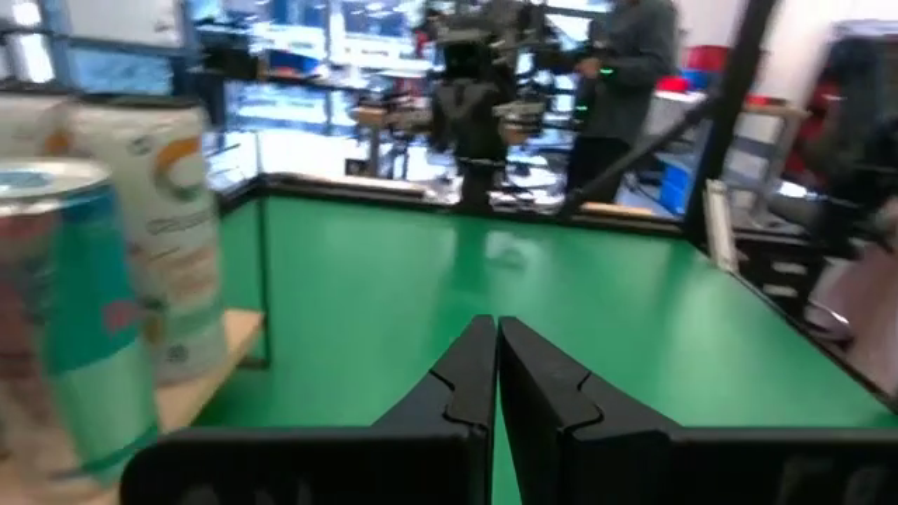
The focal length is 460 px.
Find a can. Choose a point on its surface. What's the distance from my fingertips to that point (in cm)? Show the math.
Where the fingertips would meet: at (495, 337), depth ≈ 11.0 cm
Can: at (135, 132), depth ≈ 20.3 cm
Ahead = object depth − fingertip depth = 20.3 − 11.0 = 9.3 cm
Right of the fingertips ≈ -15.3 cm
Down from the fingertips ≈ -7.6 cm
Total distance = √(ahead² + right² + down²) = √(9.3² + (-15.3)² + (-7.6)²) = 19.5 cm
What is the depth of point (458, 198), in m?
0.765
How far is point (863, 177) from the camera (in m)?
0.700
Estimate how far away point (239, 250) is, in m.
0.544
